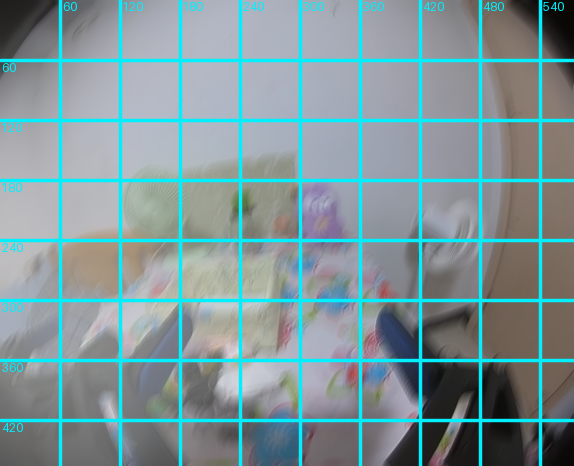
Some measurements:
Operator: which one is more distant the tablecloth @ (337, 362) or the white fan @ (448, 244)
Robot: The white fan is the farther one.
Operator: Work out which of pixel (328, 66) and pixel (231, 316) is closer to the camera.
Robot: Pixel (231, 316) is closer to the camera.
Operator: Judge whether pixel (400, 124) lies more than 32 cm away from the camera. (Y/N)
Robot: Y
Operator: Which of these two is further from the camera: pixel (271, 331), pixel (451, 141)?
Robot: Pixel (451, 141), by depth.
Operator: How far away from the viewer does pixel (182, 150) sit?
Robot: About 67.8 cm.
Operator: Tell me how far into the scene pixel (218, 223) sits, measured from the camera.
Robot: Estimated at 79.0 cm.
